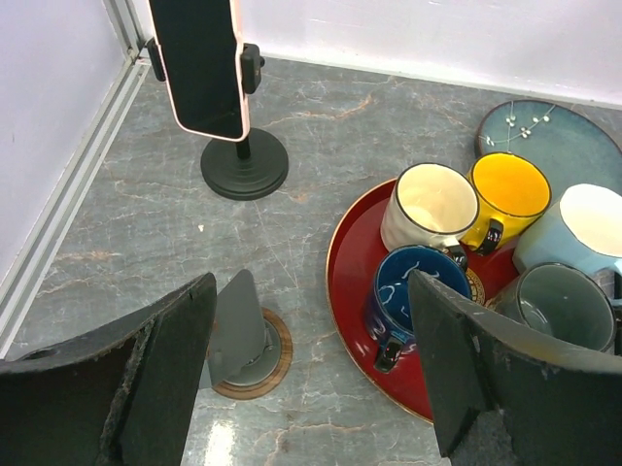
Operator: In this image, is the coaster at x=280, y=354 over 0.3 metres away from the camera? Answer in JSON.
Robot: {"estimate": true}
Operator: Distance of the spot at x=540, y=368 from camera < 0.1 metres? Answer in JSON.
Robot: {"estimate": true}
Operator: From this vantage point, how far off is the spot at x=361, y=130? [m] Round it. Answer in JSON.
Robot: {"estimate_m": 0.55}
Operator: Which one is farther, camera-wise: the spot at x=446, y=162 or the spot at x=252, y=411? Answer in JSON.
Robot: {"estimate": "spot at x=446, y=162"}
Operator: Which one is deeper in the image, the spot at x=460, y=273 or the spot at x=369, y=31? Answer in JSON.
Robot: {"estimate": "spot at x=369, y=31"}
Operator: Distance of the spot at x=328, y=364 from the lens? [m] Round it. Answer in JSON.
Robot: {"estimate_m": 0.39}
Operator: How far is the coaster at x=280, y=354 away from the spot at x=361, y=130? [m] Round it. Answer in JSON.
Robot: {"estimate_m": 0.33}
